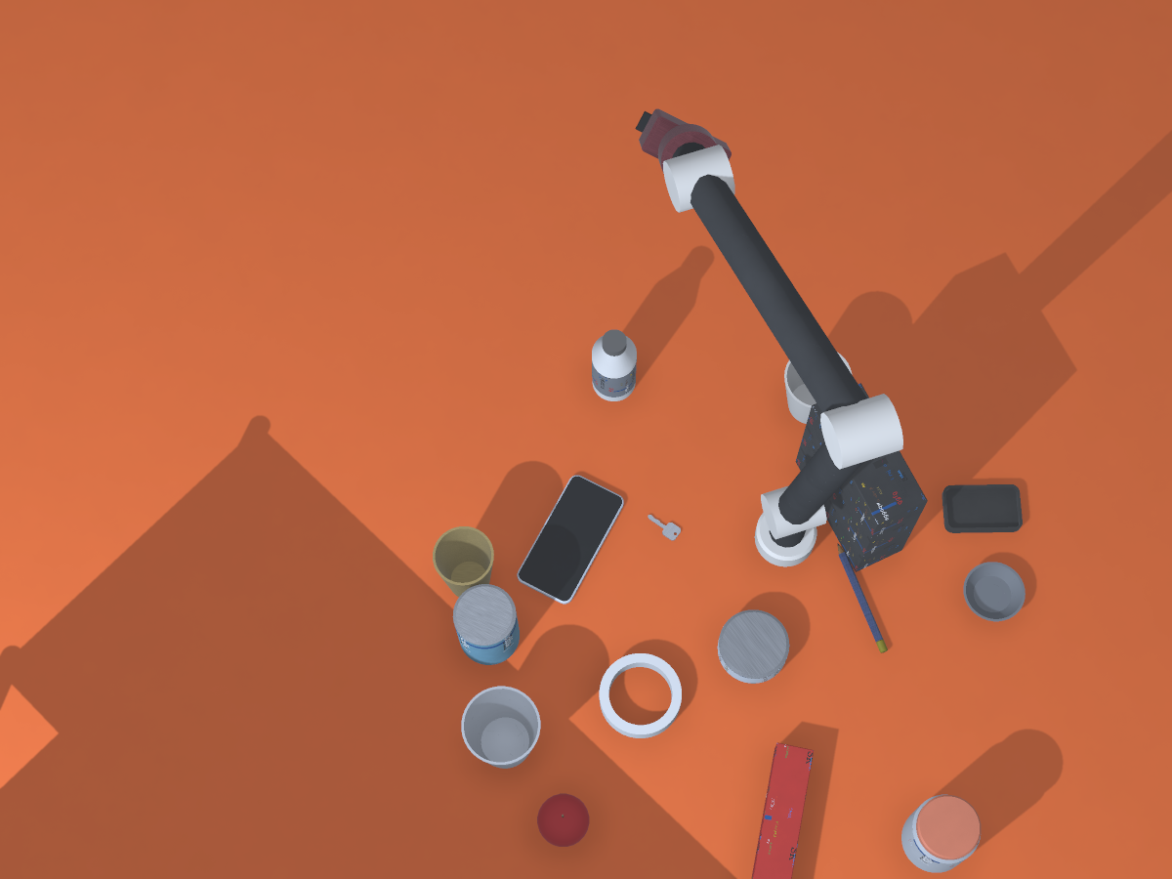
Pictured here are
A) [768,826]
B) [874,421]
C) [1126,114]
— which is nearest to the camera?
[874,421]

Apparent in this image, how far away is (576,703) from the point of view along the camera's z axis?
2.304 metres

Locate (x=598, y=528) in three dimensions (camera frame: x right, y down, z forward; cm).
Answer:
(1.5, 11.1, 236.9)

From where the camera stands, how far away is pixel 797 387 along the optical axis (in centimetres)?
243.4

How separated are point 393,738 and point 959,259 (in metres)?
0.957

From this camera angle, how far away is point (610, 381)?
2369 millimetres

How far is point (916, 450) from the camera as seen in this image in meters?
2.408

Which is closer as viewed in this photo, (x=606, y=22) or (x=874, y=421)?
(x=874, y=421)

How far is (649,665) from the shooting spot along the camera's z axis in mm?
2303

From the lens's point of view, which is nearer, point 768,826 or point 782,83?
point 768,826

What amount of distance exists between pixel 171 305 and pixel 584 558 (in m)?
0.640

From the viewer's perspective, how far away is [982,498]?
2.383 m

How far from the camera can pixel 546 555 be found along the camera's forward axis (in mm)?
2358

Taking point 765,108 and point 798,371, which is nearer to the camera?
point 798,371

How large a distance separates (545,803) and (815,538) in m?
0.460

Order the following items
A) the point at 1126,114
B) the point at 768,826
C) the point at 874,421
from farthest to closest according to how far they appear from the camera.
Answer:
the point at 1126,114
the point at 768,826
the point at 874,421

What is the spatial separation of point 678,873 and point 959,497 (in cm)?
58.4

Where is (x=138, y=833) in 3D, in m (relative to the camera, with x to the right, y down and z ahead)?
(-0.530, 0.466, 2.257)

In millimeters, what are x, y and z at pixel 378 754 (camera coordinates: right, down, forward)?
(-249, 377, 2286)

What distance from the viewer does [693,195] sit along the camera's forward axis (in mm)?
1998

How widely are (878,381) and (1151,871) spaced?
2.229ft

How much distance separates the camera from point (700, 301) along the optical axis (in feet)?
8.137

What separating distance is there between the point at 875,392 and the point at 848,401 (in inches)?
25.18
